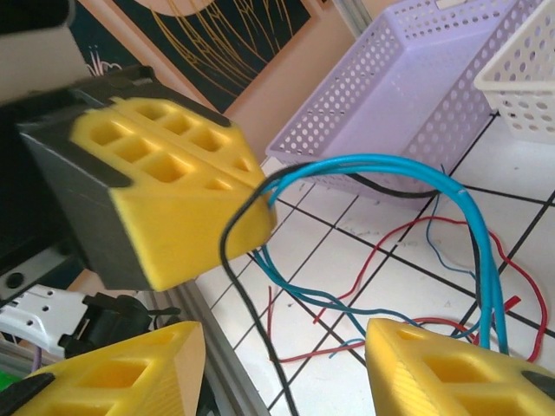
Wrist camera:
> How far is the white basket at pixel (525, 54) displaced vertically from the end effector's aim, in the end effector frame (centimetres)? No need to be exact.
up: 6 centimetres
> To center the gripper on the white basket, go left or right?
right
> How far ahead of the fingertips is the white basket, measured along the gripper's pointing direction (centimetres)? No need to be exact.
28 centimetres
